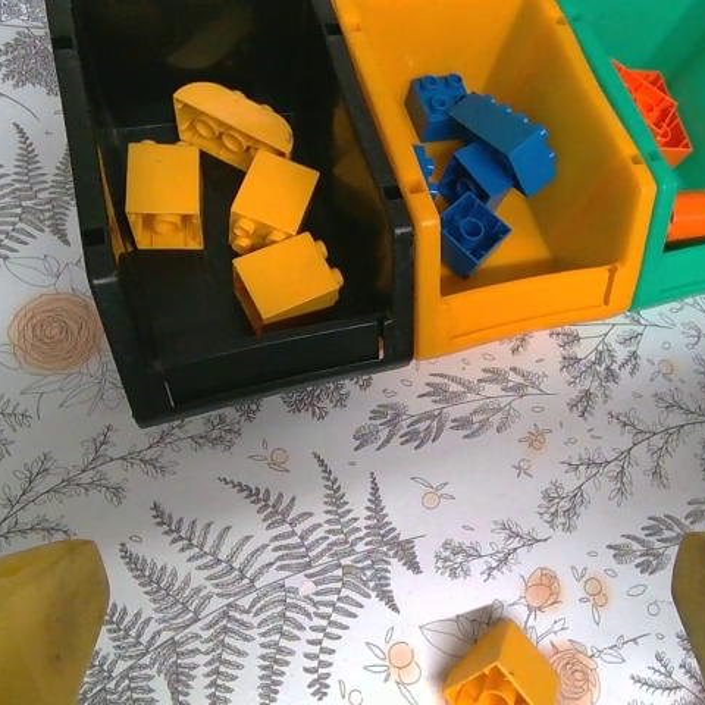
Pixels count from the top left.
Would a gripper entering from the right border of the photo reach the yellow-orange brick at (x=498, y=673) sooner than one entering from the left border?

yes

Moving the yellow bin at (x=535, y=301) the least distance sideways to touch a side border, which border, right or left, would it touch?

right

